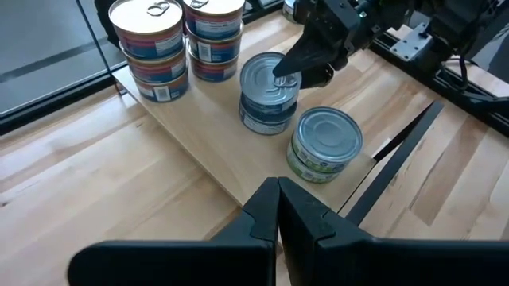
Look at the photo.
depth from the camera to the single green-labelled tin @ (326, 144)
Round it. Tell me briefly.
32 centimetres.
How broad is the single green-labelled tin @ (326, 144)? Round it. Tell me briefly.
8 centimetres wide.
